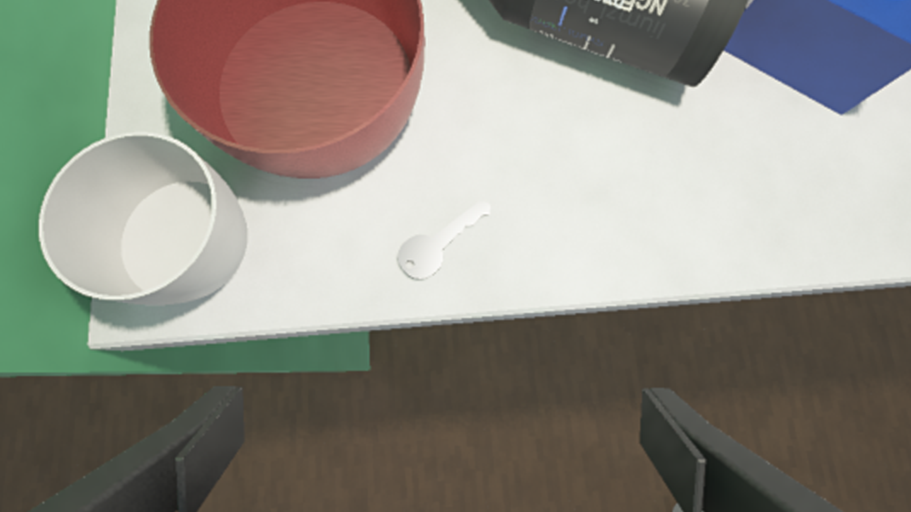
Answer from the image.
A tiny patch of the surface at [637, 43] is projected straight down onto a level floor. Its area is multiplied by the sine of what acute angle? Approximately 13°
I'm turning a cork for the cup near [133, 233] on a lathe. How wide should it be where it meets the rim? Approximately 6 centimeters
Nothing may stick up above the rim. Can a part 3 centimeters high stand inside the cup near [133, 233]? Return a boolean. True
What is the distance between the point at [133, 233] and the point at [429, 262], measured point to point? Approximately 14 centimeters
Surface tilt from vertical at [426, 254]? Approximately 90°
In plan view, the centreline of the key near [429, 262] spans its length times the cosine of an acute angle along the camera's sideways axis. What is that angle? Approximately 29°
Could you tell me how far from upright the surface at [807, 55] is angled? Approximately 0°
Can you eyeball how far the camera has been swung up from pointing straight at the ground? Approximately 11°
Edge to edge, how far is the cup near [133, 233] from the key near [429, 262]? Approximately 7 centimeters
